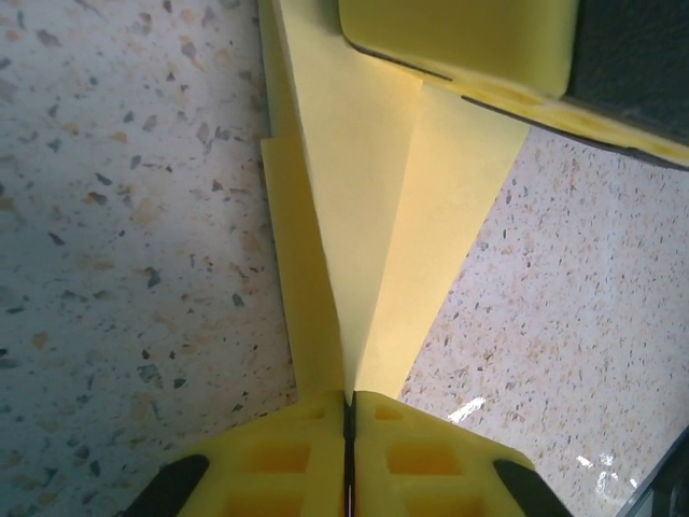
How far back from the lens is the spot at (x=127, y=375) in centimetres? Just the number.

7.5

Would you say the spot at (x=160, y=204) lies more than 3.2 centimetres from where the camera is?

yes

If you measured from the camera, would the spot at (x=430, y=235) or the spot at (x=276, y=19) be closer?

spot at (x=276, y=19)

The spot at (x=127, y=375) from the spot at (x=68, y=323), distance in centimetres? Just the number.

1.4

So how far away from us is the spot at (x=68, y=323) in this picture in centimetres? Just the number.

6.8

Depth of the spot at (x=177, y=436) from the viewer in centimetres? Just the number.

8.1

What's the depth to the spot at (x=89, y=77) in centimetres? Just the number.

6.5

